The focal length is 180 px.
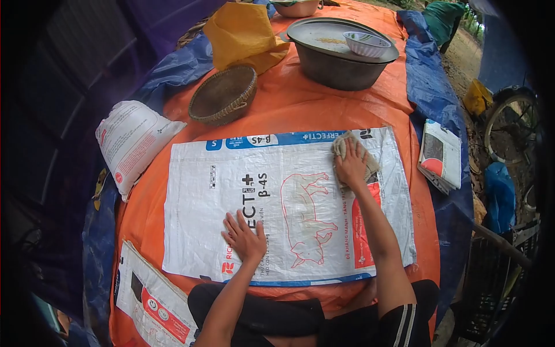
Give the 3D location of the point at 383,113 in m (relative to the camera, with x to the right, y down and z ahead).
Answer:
(0.418, -0.228, 0.571)

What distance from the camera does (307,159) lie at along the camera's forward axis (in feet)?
1.89

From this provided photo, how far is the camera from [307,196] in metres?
0.54

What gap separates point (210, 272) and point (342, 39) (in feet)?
3.60

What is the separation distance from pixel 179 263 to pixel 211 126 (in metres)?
0.53

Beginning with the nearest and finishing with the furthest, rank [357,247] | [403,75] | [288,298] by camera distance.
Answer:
[288,298], [357,247], [403,75]

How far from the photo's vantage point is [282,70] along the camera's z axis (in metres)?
0.75

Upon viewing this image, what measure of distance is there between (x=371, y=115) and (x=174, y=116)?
0.91 metres

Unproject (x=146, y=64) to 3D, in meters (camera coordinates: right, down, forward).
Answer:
(-0.739, -0.619, 0.662)

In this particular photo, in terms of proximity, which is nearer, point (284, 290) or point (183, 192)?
point (284, 290)

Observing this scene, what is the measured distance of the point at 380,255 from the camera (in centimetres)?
31.5

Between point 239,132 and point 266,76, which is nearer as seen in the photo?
point 239,132

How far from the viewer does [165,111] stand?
2.524 feet

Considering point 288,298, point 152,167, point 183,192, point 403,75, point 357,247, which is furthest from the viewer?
point 403,75

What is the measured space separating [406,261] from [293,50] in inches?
44.02

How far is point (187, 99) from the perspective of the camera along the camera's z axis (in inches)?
31.09

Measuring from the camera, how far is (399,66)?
737 millimetres

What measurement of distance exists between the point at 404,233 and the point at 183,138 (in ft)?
2.96

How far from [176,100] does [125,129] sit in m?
0.34

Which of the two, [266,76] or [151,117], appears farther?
[266,76]

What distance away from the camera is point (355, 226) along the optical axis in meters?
0.49

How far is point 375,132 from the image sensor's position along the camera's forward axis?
1.848ft

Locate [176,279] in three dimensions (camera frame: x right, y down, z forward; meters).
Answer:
(-0.346, 0.375, 0.467)
